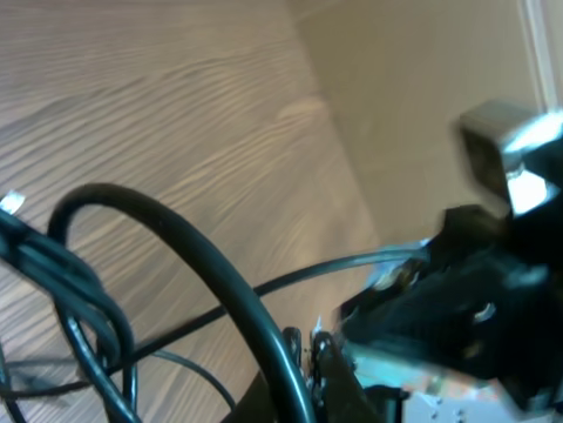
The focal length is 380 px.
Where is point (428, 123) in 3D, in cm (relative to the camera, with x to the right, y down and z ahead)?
(32.8, -19.5, 82.5)

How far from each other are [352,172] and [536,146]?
2.681ft

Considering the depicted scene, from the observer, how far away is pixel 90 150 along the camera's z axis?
15.19 inches

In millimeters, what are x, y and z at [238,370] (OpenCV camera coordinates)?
(-53, 200, 483)

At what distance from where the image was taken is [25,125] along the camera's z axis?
13.41 inches

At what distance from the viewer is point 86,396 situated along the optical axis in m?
0.333

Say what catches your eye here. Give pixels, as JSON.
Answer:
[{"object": "thin black cables", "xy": [204, 264]}]

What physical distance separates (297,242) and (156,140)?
0.985 feet

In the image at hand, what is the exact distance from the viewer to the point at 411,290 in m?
0.169

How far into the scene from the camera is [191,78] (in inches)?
20.85

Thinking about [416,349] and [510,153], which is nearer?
[510,153]

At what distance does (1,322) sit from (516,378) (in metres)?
0.342

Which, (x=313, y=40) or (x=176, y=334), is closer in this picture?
(x=176, y=334)

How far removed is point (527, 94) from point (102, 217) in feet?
2.565

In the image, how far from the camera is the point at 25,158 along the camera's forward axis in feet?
1.099

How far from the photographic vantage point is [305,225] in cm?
70.0

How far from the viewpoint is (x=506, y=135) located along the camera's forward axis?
142 mm

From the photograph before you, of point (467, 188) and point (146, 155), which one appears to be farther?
point (467, 188)
